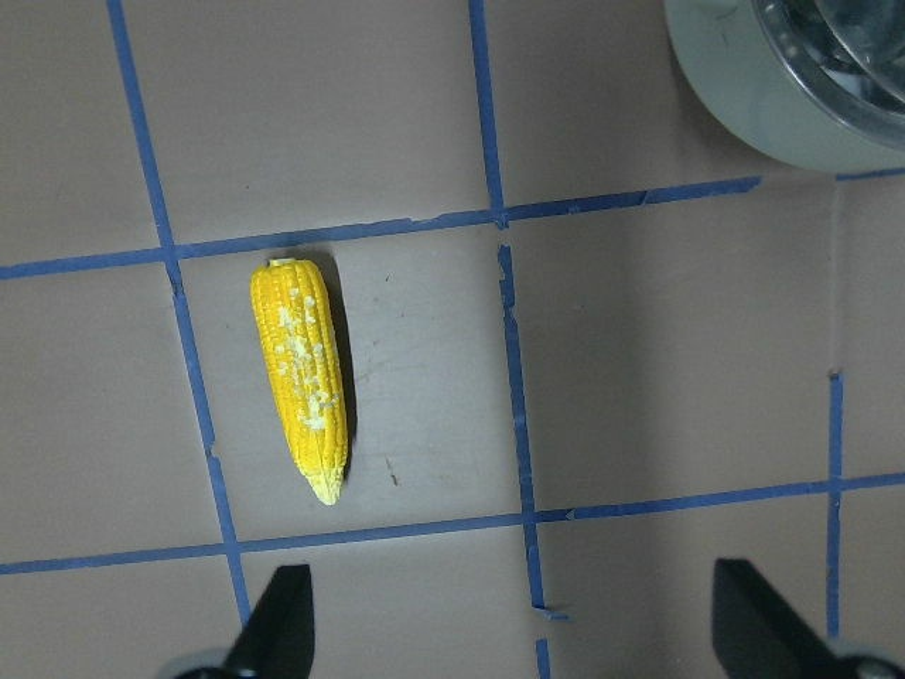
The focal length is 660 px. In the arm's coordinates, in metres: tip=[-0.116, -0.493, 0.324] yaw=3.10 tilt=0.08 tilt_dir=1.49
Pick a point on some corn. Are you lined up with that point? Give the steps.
Corn: pixel (290, 304)
Where the gripper would land: (477, 335)
Offset right in the image ≈ -0.123 m
Offset up in the image ≈ 0.032 m
Image right, in the arm's axes = (cos(yaw), sin(yaw)) = (cos(3.10), sin(3.10)) = (-0.999, 0.042)
Image up, in the arm's axes = (-sin(yaw), cos(yaw)) = (-0.042, -0.999)
Move = offset right * image right + offset up * image up = -0.123 * (-0.999, 0.042) + 0.032 * (-0.042, -0.999) = (0.122, -0.037) m
Goal = tip + move = (-0.116, -0.493) + (0.122, -0.037) = (0.006, -0.530) m
Distance to move = sqrt(0.122^2 + (-0.037)^2) = 0.127 m
Lined up (within 0.02 m)? 0.127 >= 0.02, so no
